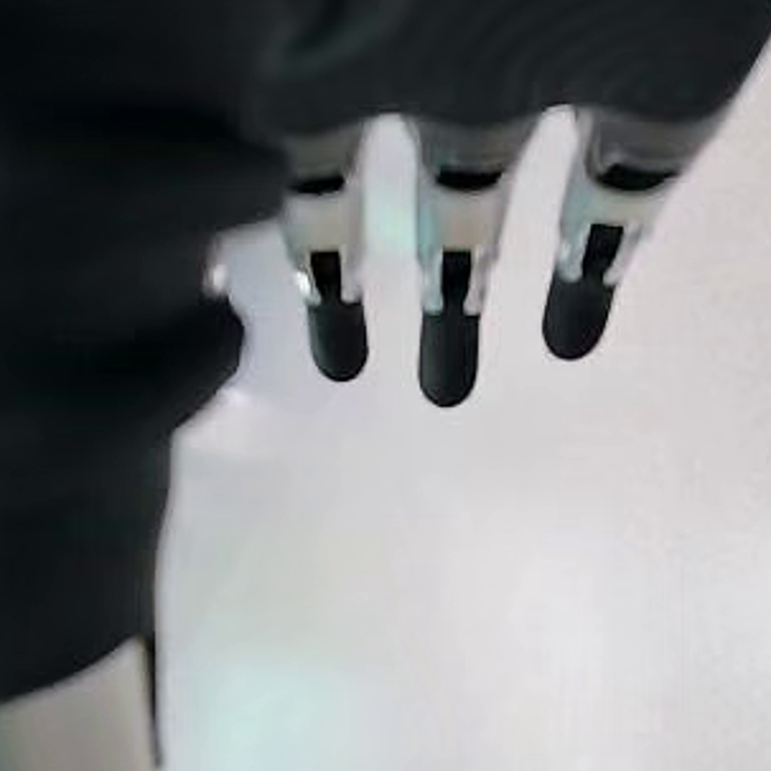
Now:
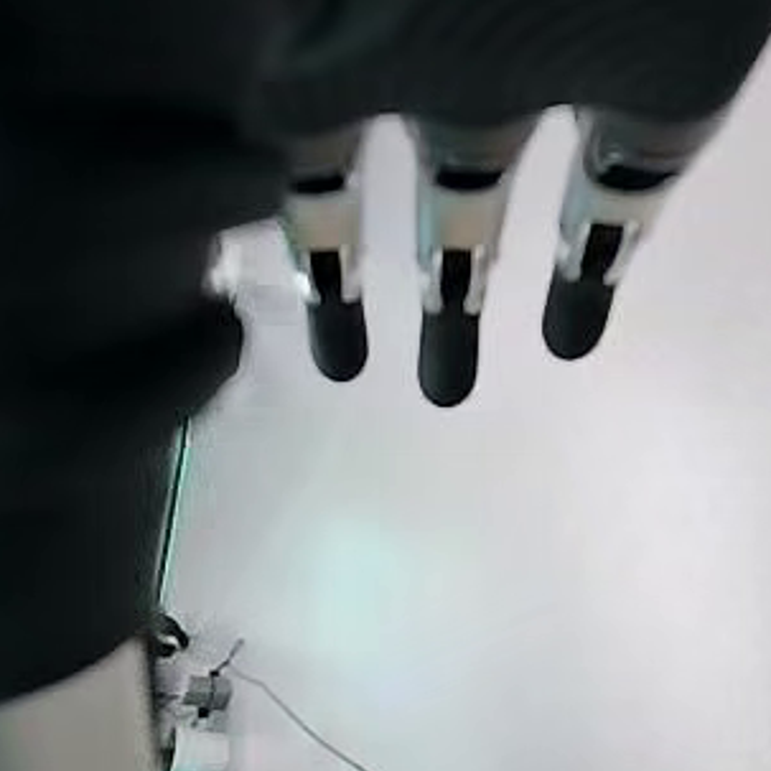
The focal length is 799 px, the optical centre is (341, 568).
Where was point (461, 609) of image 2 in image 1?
[350, 750]
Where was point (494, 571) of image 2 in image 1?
[378, 711]
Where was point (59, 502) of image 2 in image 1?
on the gripper
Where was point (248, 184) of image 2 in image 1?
on the gripper
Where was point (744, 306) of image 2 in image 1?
[570, 473]
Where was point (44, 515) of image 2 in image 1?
on the gripper
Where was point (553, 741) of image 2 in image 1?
out of view
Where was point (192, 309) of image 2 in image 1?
on the gripper
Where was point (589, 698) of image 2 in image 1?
out of view
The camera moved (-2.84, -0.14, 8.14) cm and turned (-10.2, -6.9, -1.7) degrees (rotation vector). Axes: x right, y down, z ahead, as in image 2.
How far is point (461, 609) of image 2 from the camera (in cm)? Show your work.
In image 1: (350, 750)
Lens distortion: small
Without the rotation = (350, 750) rotated by (10.2, 6.9, 1.7) degrees = (442, 607)
Disparity in x = 442 − 461 = -19 px
Pixels from centre = 442 − 341 = 101 px
Depth = (focal length × move right − pixels from centre × move ahead) / disparity = (799 × (-2.84) − 101 × 8.14) / (-19) = (-2269.16 − 822.14) / (-19) = -3091.3 / (-19) = 162.7 cm
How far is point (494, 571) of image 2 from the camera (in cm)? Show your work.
In image 1: (378, 711)
Lens distortion: small
Without the rotation = (378, 711) rotated by (10.2, 6.9, 1.7) degrees = (472, 570)
Disparity in x = 472 − 494 = -22 px
Pixels from centre = 472 − 341 = 131 px
Depth = (focal length × move right − pixels from centre × move ahead) / disparity = (799 × (-2.84) − 131 × 8.14) / (-22) = (-2269.16 − 1066.34) / (-22) = -3335.5 / (-22) = 151.6 cm
